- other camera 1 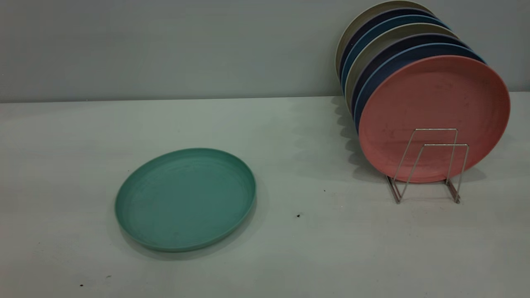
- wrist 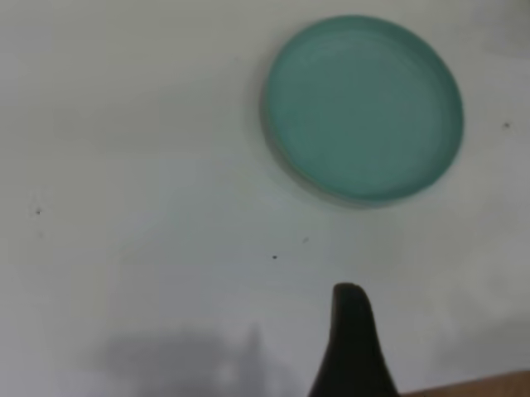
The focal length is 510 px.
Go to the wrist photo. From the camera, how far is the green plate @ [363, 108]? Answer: 52.1 centimetres.
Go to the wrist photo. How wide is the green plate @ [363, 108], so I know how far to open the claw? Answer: 20.3 centimetres.
